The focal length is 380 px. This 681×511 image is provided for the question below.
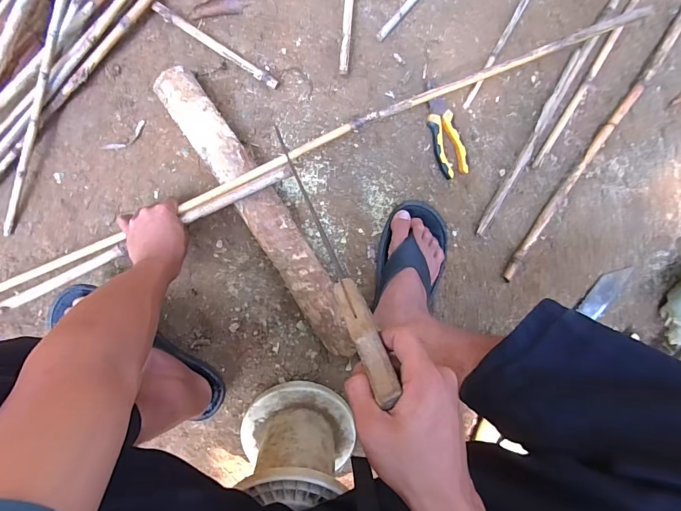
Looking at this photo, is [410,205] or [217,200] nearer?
[217,200]

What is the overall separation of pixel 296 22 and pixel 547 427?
0.632 m

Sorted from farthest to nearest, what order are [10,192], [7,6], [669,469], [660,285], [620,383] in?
1. [660,285]
2. [10,192]
3. [7,6]
4. [620,383]
5. [669,469]

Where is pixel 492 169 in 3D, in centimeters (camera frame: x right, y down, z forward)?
(26.7, -15.0, 66.8)

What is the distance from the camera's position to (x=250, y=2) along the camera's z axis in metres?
0.592

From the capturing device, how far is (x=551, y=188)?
67.8 centimetres

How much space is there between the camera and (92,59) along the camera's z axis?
57.8cm

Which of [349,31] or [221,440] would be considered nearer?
[349,31]

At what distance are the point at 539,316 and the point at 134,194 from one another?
62.4 centimetres

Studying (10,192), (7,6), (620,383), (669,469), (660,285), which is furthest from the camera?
(660,285)

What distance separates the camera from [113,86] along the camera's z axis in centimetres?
60.1

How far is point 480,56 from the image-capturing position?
637mm

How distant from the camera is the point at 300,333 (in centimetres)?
65.9

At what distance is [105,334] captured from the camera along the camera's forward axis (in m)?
0.296

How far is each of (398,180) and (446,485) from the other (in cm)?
46.2

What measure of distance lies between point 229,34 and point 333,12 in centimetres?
16.5

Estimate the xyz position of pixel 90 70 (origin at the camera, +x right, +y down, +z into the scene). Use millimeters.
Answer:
(-383, -283, 582)

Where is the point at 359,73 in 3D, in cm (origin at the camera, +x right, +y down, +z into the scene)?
(3.0, -28.7, 60.1)

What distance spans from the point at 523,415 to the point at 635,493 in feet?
0.347

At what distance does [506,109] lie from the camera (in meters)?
0.662

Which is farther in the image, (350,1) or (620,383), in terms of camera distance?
(350,1)

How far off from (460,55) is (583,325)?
1.562 ft

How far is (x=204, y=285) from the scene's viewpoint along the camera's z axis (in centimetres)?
65.1
